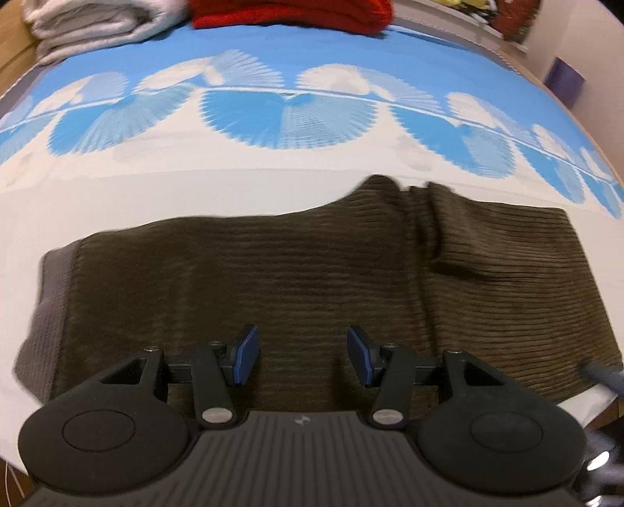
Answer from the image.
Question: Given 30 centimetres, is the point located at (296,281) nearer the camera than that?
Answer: Yes.

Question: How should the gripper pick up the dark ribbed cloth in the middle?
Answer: Pinch a raised fold and lift gently.

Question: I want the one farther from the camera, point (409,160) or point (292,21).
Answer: Point (292,21).

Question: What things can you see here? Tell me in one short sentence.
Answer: A dark ribbed garment or cloth lies on a blue and white patterned sheet, with a red fabric and a pale one behind it and a black gripper in front.

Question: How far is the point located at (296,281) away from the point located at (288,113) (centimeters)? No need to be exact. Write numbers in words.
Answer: Twenty-eight centimetres.

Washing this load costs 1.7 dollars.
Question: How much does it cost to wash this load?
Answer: 1.7 dollars

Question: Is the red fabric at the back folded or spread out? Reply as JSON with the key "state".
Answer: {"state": "folded"}

